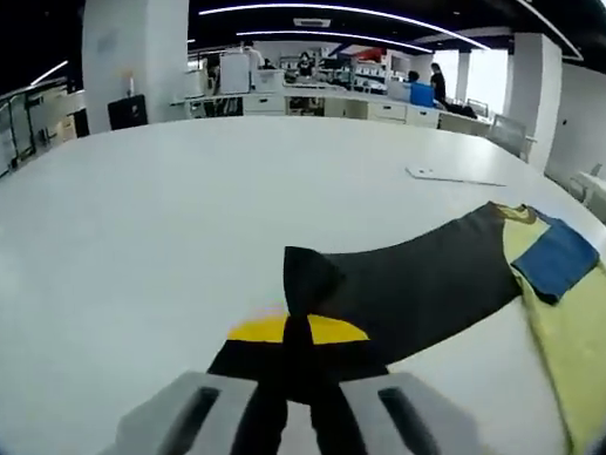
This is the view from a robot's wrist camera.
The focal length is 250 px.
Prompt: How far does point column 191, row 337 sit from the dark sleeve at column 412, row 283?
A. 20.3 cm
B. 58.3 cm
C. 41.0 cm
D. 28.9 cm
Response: A. 20.3 cm

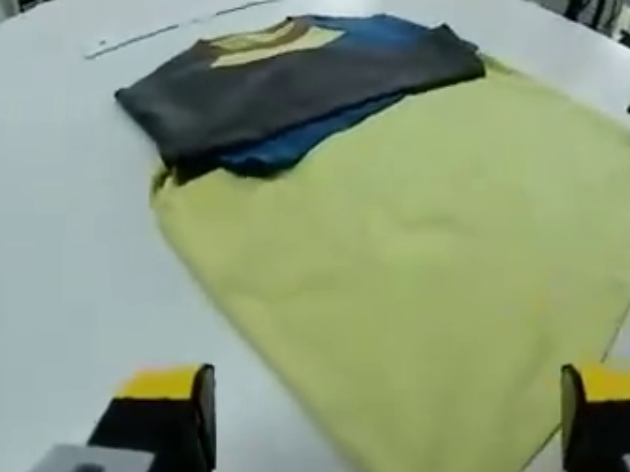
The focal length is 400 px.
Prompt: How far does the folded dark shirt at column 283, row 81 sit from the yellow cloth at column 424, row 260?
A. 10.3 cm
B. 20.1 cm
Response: B. 20.1 cm

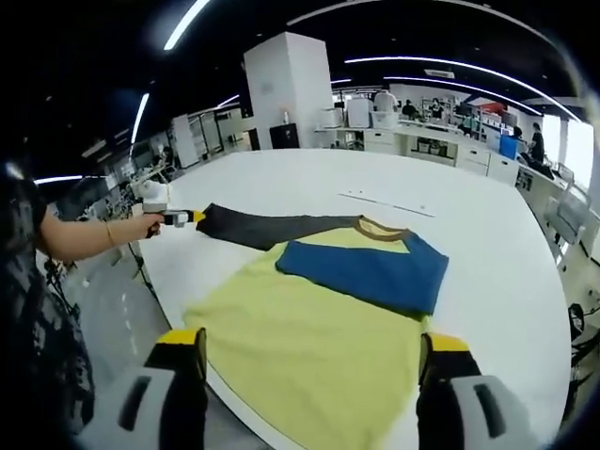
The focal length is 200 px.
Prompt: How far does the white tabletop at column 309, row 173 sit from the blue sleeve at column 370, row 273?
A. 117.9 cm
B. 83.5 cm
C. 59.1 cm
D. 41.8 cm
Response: C. 59.1 cm

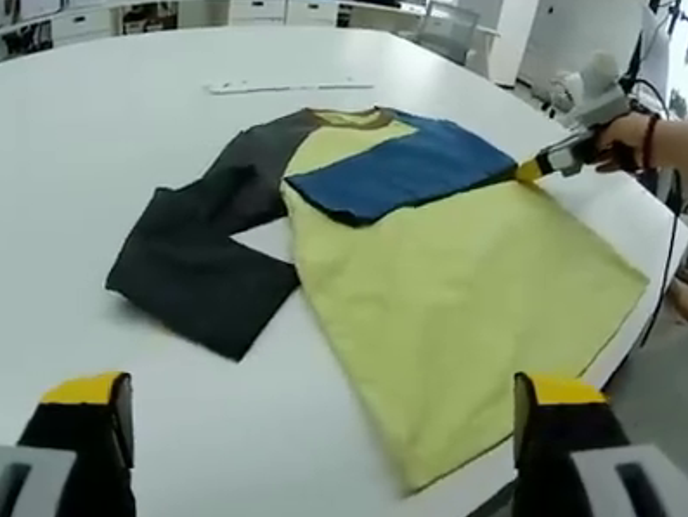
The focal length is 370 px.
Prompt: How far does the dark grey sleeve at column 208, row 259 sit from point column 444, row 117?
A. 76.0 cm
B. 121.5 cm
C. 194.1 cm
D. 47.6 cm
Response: D. 47.6 cm

